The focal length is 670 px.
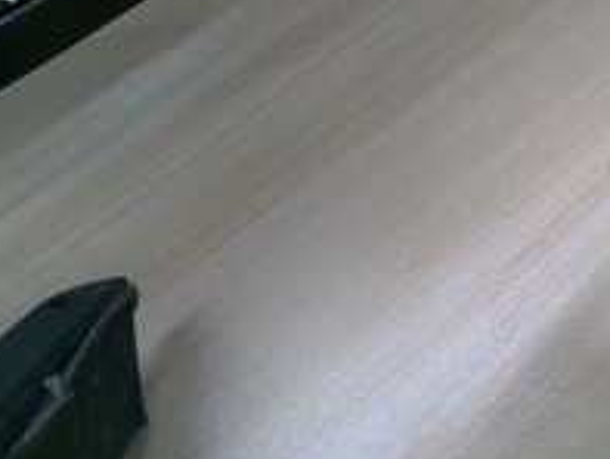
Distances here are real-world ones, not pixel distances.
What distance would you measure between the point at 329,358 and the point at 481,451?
2.7 centimetres

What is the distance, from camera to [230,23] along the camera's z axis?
0.478ft

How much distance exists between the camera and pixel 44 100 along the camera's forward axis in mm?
136

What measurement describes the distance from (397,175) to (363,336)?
0.033 m

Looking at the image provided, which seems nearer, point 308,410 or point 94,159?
point 308,410

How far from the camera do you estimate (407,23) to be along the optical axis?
0.145 meters

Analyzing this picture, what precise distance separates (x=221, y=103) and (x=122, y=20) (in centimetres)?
3.2

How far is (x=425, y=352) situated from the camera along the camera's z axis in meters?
0.105

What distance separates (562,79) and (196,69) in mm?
74

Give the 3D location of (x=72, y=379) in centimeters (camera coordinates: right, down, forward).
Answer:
(-2.4, 1.6, 7.1)

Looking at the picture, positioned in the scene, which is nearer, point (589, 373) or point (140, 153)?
point (589, 373)

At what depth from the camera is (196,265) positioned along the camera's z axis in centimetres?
11.5

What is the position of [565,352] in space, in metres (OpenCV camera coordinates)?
(0.042, 0.020, 0.105)

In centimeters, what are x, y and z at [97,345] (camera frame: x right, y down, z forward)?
(-2.3, 1.3, 7.7)

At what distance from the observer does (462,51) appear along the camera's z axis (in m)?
0.140

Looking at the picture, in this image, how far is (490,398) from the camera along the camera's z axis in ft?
0.331

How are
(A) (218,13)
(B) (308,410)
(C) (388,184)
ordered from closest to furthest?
(B) (308,410)
(C) (388,184)
(A) (218,13)

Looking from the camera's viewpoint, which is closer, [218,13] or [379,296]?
[379,296]

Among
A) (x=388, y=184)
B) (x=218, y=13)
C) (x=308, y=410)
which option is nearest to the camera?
(x=308, y=410)

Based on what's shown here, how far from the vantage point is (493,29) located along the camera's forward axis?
0.469 feet

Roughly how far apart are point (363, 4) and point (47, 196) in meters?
0.077

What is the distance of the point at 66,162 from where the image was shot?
128 mm
